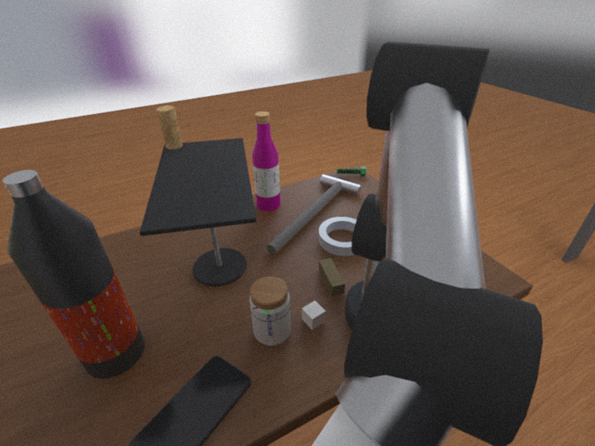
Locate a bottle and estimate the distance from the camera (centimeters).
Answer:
[265,166], 78.6 centimeters

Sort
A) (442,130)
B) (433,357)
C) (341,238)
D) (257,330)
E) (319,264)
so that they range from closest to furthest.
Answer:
1. (433,357)
2. (442,130)
3. (257,330)
4. (319,264)
5. (341,238)

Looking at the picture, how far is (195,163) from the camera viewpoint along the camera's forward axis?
60.7 centimetres

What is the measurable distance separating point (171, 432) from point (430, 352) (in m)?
0.388

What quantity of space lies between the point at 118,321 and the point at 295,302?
0.283m

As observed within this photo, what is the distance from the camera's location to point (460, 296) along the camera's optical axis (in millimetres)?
221

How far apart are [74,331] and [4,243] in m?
2.412

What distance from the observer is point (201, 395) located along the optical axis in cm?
48.3

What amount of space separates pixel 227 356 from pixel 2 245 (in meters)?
2.456

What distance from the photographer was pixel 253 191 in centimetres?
274.1

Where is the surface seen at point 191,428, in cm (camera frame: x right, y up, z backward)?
(-13.6, -26.4, -44.9)

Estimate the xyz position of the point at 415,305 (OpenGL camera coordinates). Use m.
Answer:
(0.073, -0.052, -0.218)

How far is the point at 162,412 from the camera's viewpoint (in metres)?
0.465

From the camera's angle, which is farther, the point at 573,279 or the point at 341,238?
the point at 573,279

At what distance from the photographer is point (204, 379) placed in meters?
0.502

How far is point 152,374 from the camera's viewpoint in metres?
0.519

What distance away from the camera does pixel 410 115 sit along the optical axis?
0.323 metres

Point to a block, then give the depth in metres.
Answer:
(332, 276), 0.641 metres

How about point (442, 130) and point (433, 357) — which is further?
point (442, 130)

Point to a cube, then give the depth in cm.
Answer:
[313,314], 56.9 cm

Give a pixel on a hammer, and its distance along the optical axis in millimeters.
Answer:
(313, 210), 818 millimeters
